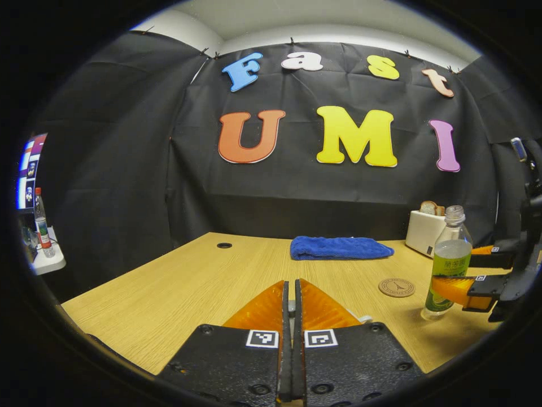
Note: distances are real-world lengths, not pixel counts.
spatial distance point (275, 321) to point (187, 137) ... 90.7 cm
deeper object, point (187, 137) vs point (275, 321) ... point (187, 137)
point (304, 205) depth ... 65.3 cm
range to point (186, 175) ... 78.0 cm
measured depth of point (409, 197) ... 56.1 cm
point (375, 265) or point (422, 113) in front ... point (375, 265)
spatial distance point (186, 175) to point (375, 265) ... 85.3 cm
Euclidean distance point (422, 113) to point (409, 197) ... 49.1 cm
